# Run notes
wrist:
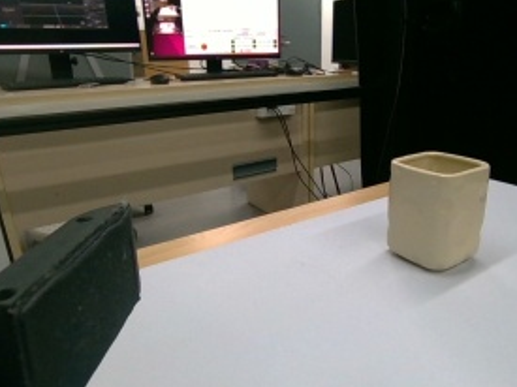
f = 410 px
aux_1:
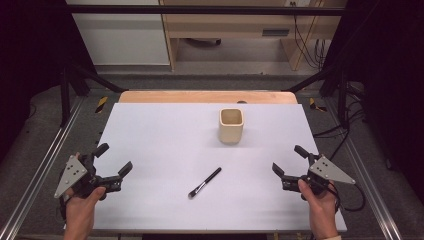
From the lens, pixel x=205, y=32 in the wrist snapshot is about 1.83 m away.
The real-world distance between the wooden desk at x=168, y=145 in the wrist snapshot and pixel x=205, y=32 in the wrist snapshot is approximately 0.62 m.
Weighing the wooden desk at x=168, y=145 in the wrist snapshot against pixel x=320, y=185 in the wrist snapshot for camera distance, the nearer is the wooden desk at x=168, y=145 in the wrist snapshot.
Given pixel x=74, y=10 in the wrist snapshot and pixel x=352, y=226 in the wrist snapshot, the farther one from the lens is pixel x=74, y=10 in the wrist snapshot.
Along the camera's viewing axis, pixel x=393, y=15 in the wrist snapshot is 1.40 m out.
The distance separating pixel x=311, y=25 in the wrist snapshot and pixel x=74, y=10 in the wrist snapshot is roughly 2.27 m.
